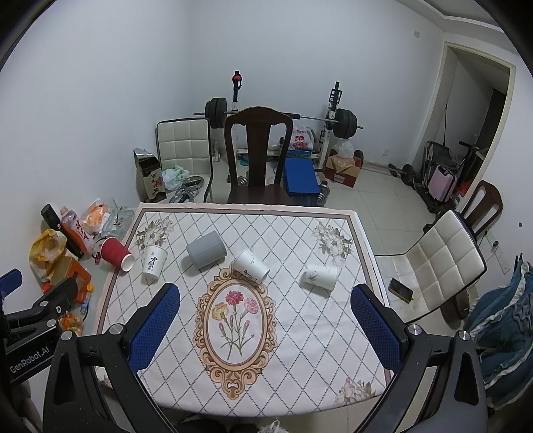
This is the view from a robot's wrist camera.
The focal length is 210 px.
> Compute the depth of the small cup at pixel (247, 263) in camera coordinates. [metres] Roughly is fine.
0.55
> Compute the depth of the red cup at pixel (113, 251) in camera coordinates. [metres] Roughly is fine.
0.52
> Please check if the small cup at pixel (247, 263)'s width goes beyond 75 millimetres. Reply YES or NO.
NO
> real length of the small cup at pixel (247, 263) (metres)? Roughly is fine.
0.09
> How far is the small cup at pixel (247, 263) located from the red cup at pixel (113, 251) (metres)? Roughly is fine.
0.43
